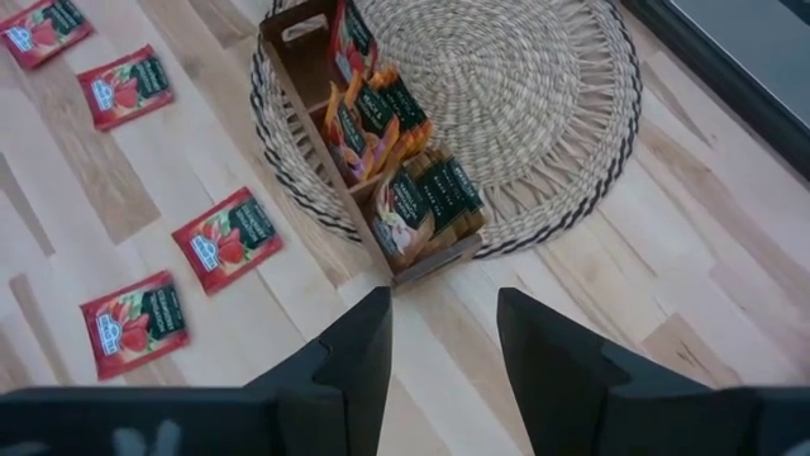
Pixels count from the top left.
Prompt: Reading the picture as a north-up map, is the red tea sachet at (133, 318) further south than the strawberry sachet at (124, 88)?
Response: yes

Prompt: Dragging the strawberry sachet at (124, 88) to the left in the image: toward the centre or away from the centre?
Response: away from the centre

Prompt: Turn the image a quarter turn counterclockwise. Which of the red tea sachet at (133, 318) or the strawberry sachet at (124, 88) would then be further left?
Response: the strawberry sachet

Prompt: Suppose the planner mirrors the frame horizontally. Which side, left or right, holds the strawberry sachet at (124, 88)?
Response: right

